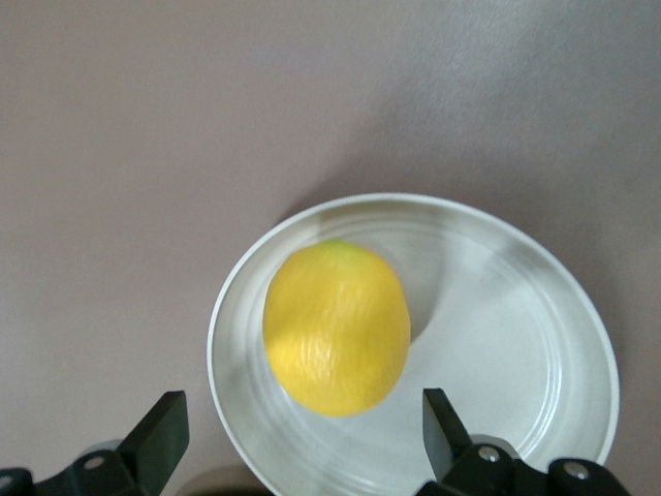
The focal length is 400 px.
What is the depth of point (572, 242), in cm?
18.4
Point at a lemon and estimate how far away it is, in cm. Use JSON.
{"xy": [336, 326], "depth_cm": 16.7}
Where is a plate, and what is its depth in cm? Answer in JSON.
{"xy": [506, 342], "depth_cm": 19.2}
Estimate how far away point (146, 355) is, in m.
0.267
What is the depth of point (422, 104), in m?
0.185
